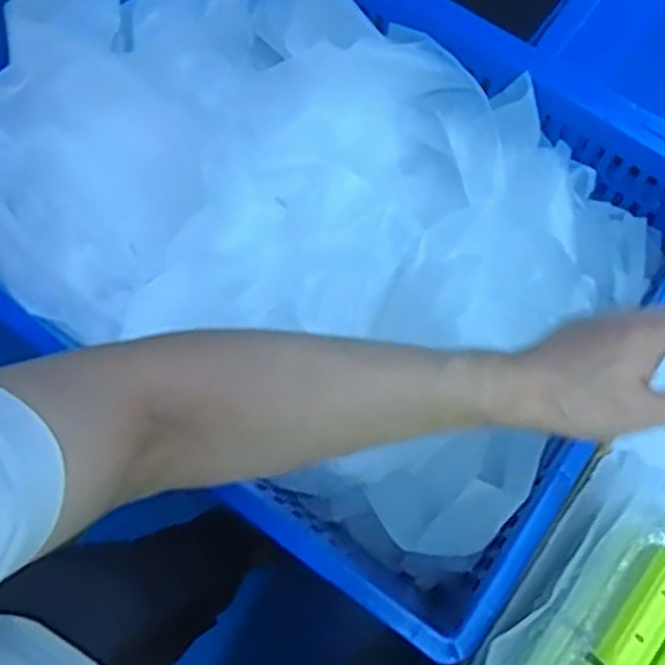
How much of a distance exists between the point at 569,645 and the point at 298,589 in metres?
0.914

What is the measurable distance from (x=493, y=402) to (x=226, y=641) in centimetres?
105.8

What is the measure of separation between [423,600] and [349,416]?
481 millimetres

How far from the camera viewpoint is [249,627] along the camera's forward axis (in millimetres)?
1385

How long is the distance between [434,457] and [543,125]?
0.336 metres

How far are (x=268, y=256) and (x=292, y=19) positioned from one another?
0.767ft

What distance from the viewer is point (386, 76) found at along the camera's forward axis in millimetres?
764

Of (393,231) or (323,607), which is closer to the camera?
(393,231)

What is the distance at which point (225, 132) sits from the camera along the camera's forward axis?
78.3 cm

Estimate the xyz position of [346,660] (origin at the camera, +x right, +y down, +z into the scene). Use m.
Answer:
(0.027, 0.511, 1.349)

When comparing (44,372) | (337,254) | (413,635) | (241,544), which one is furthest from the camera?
(241,544)

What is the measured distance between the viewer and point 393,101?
0.784 m

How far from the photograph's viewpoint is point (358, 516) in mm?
824

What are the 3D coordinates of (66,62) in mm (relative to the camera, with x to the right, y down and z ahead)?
(-241, -245, 700)

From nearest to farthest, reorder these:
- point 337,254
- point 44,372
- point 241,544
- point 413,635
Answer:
point 44,372, point 413,635, point 337,254, point 241,544

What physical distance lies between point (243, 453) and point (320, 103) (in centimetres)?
44.3

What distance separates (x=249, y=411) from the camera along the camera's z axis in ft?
1.337

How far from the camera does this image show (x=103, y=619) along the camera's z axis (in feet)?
2.194

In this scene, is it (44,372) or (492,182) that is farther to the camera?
(492,182)

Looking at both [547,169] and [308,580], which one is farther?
[308,580]

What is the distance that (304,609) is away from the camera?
1380mm

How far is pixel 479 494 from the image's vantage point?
663mm

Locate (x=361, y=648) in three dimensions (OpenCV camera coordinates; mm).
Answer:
(51, 492, 1348)
